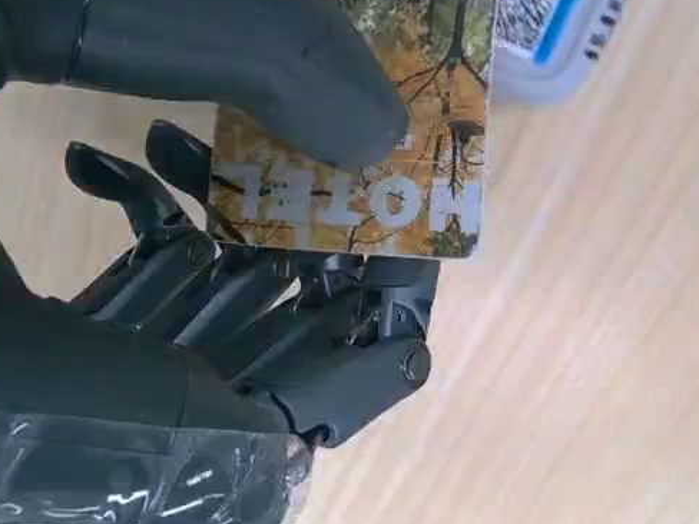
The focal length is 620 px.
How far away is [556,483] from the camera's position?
0.21m

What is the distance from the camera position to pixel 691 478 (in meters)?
0.20

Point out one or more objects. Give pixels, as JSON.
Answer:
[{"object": "card", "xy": [430, 105]}]

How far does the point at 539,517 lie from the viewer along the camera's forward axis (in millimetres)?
213

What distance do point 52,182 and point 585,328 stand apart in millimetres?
165

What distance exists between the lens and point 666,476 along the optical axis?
202 millimetres

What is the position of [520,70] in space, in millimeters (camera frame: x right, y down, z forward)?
(45, -50, 159)

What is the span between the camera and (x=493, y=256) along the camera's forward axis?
179 mm

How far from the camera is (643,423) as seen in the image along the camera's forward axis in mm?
196

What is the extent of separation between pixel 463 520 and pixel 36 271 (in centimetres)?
16.3

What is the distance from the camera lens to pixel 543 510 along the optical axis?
0.21m

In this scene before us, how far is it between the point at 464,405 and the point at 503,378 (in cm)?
1.6

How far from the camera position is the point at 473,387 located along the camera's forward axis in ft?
0.64

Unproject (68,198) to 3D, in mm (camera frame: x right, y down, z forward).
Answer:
(-84, -19, 188)

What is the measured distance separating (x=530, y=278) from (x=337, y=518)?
109mm
